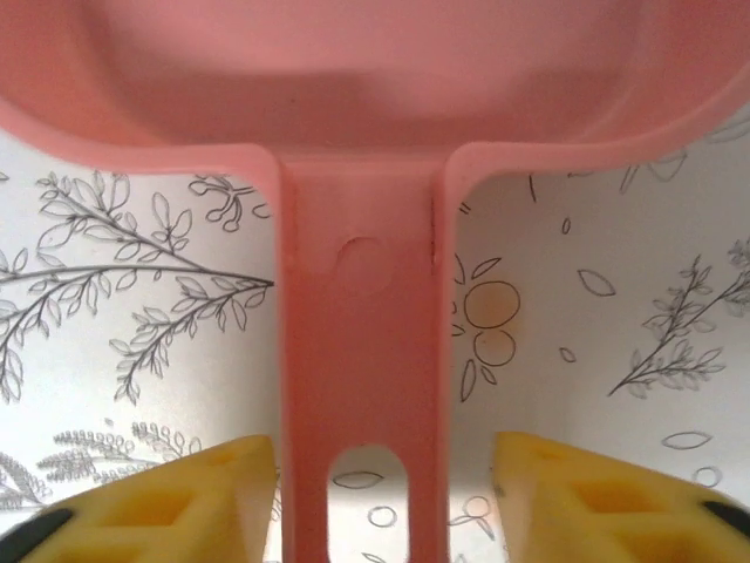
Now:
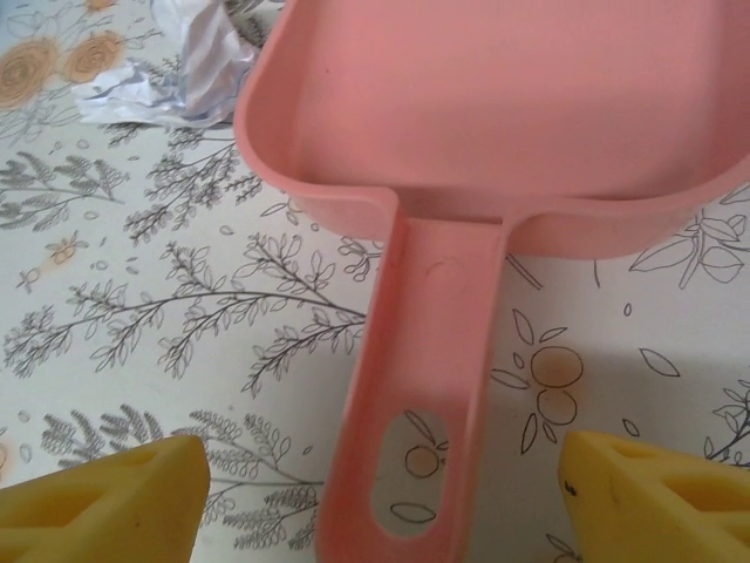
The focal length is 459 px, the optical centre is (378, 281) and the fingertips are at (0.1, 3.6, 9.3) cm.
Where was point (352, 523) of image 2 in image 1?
out of view
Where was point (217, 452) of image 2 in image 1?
[110, 471]
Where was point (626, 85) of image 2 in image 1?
out of view
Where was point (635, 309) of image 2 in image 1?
[574, 224]
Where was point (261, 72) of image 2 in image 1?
out of view
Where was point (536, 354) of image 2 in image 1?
[469, 294]
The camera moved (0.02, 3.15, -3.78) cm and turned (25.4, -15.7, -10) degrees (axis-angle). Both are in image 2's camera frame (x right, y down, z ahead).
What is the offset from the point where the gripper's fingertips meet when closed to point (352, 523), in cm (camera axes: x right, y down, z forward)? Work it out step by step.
Same point in image 1: out of view, so can't triangulate
Estimated depth ≈ 9.3 cm
Right of the camera = (x − centre x) × depth ÷ focal length = (352 − 378) × 9.3 ÷ 459 = -0.5 cm
Down from the camera = (y − centre y) × depth ÷ focal length = (523 − 281) × 9.3 ÷ 459 = 4.9 cm
Offset = (right, down, depth) − fingertips = (-0.5, 4.9, 9.3) − (0.1, 3.6, 9.3) = (-0.6, 1.3, 0.0) cm
Between the fingers? maybe
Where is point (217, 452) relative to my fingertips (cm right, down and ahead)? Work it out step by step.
Same point in image 1: (110, 471)
Lens distortion: small
Without the rotation = (110, 471) rotated by (-25.4, 15.7, 10) degrees = (156, 674)
Disparity in y = 674 − 452 = 222 px
Pixels from centre = 674 − 281 = 393 px
Depth = (focal length × move down − pixels from centre × move ahead) ÷ disparity = (459 × 3.15 − 393 × (-3.78)) ÷ 222 = (1445.85 − (-1485.54)) ÷ 222 = 2931.39 ÷ 222 = 13.2 cm
Right of the camera = (x − centre x) × depth ÷ focal length = (217 − 378) × 13.2 ÷ 459 = -4.6 cm
Down from the camera = (y − centre y) × depth ÷ focal length = (452 − 281) × 13.2 ÷ 459 = 4.9 cm
Offset = (right, down, depth) − fingertips = (-4.6, 4.9, 13.2) − (0.1, 3.6, 9.3) = (-4.7, 1.3, 3.9) cm
Between the fingers? no
